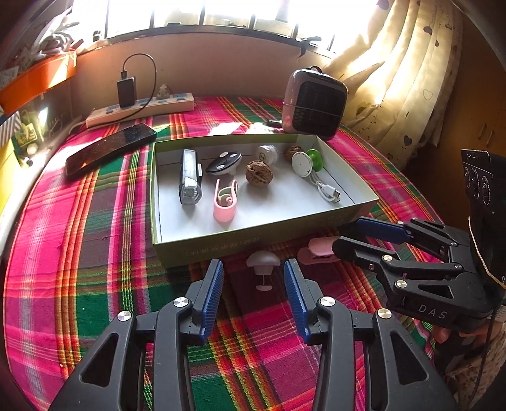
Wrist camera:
If you set aside whichever of the white mushroom-shaped knob and the black phone is farther from the camera, is the white mushroom-shaped knob what remains?
1: no 2: yes
=> 2
Coming at the walnut from the same side as the black phone: is that the left or right in the camera image?
1: right 2: left
=> 2
Which side should I shove the black phone from, left or right, so it slides out of the frame across the more distant side edge?
1: left 2: right
=> 1
When rendering a z-buffer whose values increase with distance from the camera, which has the smaller value, the black fob or the white mushroom-shaped knob?
1: the white mushroom-shaped knob 2: the black fob
=> 1
